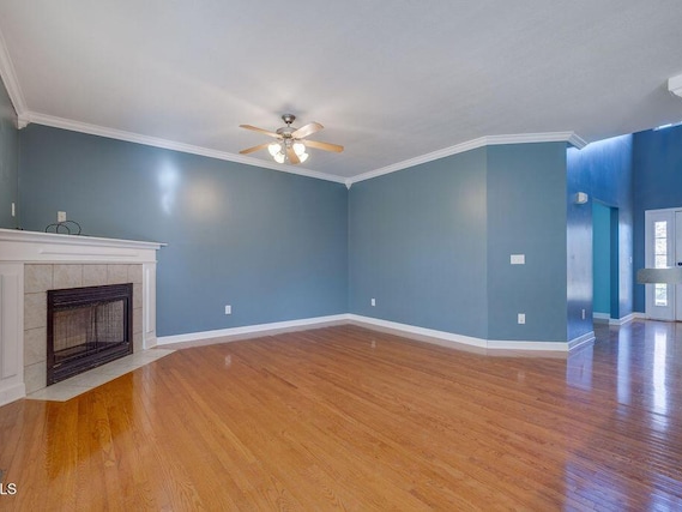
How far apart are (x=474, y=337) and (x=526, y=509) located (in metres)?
3.02

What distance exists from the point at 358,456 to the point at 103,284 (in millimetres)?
3174

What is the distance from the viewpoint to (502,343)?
426 cm

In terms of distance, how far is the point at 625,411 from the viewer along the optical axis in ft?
8.28

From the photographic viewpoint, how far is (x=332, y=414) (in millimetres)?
2464

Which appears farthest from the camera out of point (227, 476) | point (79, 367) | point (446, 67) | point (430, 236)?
point (430, 236)

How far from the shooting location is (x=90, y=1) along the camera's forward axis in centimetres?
196

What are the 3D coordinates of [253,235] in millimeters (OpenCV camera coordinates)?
(-1347, -314, 5075)

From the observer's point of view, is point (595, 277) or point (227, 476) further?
point (595, 277)

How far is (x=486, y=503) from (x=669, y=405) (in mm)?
2146

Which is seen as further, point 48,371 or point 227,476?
point 48,371

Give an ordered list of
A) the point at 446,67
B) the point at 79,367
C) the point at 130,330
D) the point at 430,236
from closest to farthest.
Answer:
the point at 446,67, the point at 79,367, the point at 130,330, the point at 430,236

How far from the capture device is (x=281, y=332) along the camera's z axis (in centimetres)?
508

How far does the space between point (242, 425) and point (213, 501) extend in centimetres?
74

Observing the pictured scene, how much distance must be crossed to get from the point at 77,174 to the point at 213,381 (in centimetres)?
283

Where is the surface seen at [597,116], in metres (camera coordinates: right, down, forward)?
(2.75, -1.49, 3.62)

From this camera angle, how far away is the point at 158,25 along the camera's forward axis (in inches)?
85.1

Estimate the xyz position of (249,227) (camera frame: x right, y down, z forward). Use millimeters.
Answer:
(-1393, -440, 5039)

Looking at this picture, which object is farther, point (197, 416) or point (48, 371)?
point (48, 371)

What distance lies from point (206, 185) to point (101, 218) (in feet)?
4.38

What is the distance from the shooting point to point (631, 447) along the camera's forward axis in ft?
6.68

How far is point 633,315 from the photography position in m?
6.58

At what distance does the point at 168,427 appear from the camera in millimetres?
2232
